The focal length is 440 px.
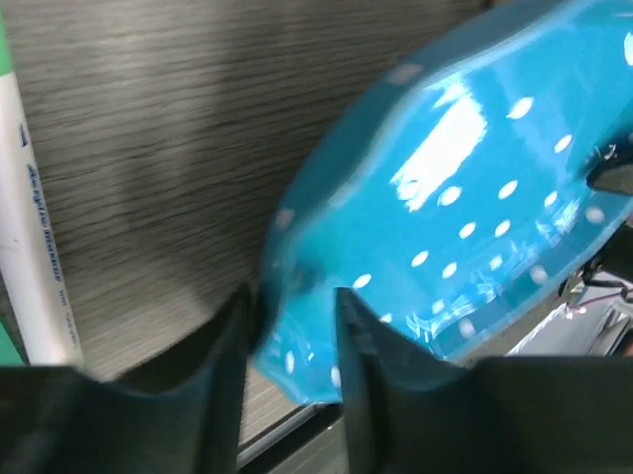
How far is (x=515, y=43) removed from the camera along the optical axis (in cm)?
10.7

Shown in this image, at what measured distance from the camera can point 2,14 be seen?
89mm

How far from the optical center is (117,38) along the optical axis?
0.104 m

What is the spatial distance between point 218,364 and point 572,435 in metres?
0.062

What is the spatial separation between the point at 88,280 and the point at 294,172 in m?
0.078

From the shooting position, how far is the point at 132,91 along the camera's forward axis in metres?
0.112

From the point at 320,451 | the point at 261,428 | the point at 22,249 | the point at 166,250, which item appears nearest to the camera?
the point at 22,249

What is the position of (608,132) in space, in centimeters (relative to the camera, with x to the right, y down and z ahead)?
(12.0, -4.3, 18.0)

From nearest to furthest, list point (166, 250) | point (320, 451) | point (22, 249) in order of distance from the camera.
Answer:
point (22, 249) → point (166, 250) → point (320, 451)

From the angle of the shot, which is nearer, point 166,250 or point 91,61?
point 91,61

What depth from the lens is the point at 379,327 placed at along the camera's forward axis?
10.3 centimetres

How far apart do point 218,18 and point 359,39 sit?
5.7cm

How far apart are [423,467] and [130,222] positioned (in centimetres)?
10.5

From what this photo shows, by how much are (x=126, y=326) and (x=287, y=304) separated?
0.177 ft

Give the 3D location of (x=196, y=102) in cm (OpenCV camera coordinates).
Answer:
(-3.5, -3.9, 12.5)

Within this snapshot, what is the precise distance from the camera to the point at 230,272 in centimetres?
16.2

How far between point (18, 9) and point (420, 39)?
0.458ft

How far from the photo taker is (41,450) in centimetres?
3.0

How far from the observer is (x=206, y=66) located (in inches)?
4.81

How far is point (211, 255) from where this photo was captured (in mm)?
153

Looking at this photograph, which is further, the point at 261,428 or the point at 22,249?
the point at 261,428

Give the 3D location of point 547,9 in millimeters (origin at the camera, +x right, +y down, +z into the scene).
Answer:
(58, -57, 110)
